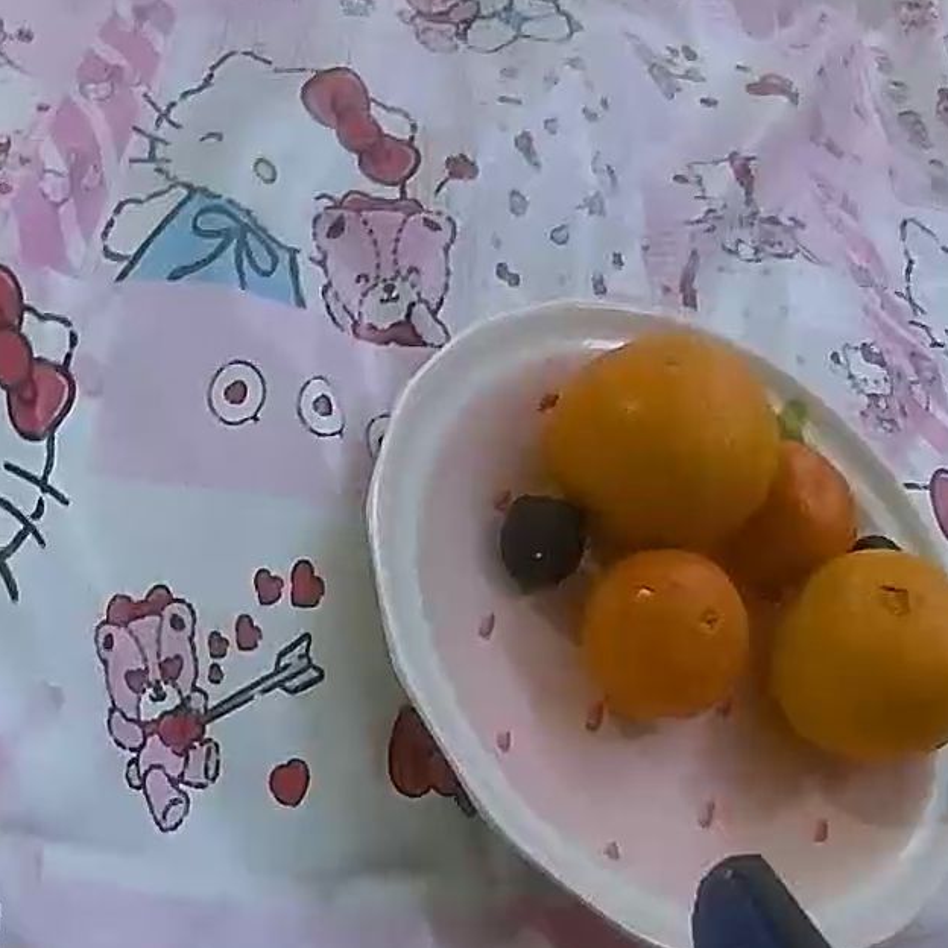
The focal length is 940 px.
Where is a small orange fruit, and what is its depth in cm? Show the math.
Position in the image: (669, 622)
Opposite edges: (665, 550), (665, 719)
Apparent size = 719 - 550 = 169 px
Real size: about 4.1 cm
Distance from the camera = focal length * real size / apparent size = 940 * 4.1 / 169 = 22.8 cm
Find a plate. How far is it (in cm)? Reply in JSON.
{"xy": [626, 813], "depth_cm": 21.7}
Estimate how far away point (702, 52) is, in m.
0.385
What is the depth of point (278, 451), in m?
0.227
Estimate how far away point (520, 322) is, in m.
0.255
